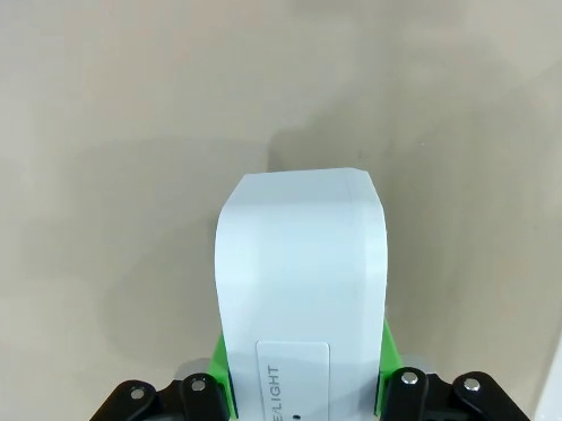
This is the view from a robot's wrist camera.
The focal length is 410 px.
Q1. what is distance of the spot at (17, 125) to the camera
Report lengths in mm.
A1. roughly 198 mm

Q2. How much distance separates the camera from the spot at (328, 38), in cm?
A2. roughly 17.6 cm

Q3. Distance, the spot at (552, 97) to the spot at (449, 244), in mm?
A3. roughly 97 mm

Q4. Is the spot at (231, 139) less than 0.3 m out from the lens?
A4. yes

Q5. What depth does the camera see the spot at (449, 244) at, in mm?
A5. roughly 205 mm

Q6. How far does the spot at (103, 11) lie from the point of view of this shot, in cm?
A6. roughly 17.6 cm

